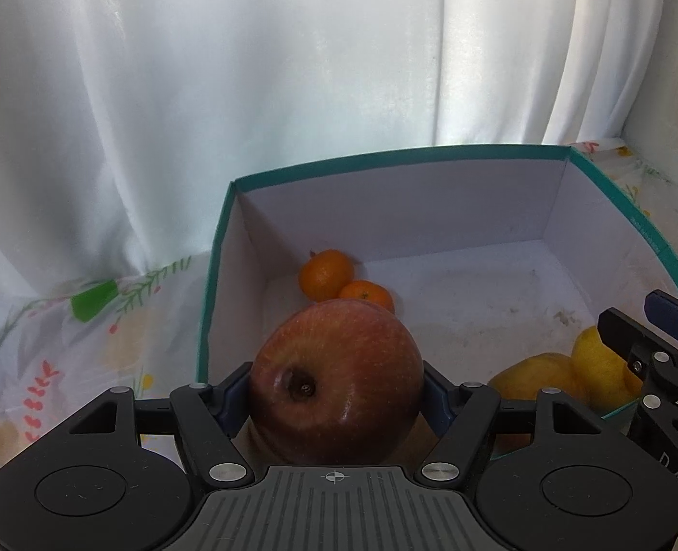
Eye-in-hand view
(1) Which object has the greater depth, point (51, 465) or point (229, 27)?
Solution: point (229, 27)
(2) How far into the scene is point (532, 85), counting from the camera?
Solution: ~33.4 cm
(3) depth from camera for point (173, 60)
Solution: ~21.1 cm
